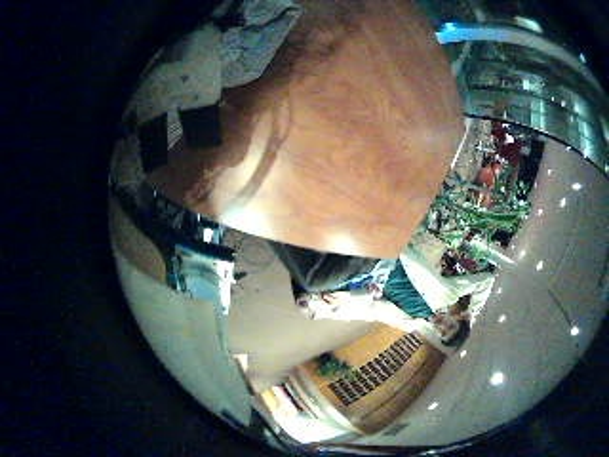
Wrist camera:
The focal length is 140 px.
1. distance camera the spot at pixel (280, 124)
146 millimetres.
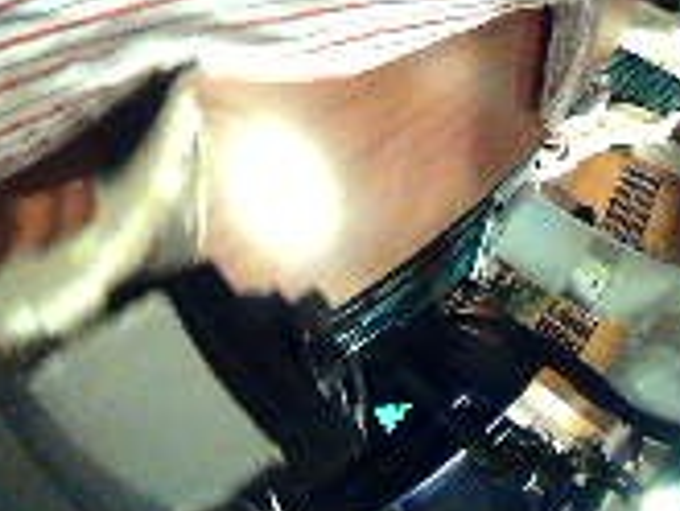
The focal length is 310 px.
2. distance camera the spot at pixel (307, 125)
71 millimetres.
